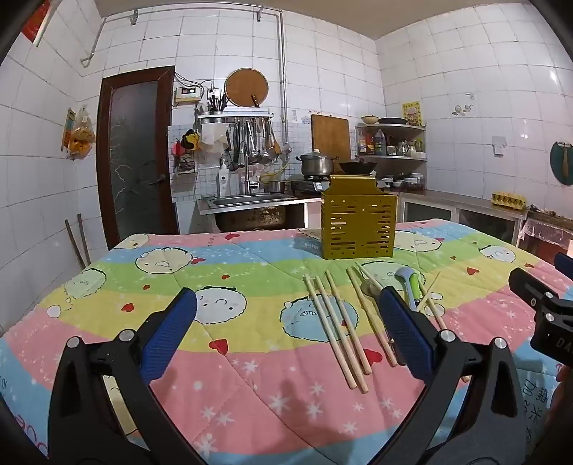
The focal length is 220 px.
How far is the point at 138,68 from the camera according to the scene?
111.8 cm

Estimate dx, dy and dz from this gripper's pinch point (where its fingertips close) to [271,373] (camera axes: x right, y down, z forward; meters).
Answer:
(-0.013, 0.102, 0.045)

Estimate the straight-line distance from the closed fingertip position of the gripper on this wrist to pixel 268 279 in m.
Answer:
0.24

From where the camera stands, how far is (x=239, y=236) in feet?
1.90

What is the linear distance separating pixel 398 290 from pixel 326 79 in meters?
2.19

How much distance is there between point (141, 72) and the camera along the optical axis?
1144 millimetres

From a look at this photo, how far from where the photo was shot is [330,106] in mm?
1890

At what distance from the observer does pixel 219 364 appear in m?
0.18

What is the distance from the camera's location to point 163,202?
150.5cm

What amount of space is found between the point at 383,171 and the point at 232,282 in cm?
233.8

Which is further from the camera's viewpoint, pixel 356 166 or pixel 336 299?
pixel 356 166

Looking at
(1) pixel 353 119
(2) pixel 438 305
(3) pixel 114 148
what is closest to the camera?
(2) pixel 438 305

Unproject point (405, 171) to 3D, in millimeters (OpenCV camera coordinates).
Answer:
(1315, -628, 2141)

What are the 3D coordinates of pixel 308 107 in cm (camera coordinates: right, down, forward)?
(19.7, -109.8, 180.1)

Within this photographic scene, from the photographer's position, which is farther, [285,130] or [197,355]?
[285,130]

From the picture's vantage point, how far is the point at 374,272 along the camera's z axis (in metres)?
0.36

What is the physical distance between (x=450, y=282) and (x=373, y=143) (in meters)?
2.09

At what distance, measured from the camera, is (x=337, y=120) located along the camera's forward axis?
1933 mm

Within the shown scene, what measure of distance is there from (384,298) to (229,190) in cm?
165.9

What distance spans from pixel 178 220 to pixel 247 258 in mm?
1369

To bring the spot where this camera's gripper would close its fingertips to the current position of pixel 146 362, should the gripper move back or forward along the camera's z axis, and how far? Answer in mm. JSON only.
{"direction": "back", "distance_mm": 76}

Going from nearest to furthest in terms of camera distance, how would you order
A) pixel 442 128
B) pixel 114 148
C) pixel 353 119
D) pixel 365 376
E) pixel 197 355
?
pixel 365 376 → pixel 197 355 → pixel 114 148 → pixel 442 128 → pixel 353 119

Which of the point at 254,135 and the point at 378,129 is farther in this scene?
the point at 378,129

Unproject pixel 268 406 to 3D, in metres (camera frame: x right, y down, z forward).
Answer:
(-0.015, 0.147, 0.137)

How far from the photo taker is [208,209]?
1.11 m

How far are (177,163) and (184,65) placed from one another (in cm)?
85.7

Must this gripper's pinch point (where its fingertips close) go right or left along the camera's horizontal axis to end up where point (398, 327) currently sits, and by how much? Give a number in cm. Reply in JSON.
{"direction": "right", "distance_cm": 4.8}
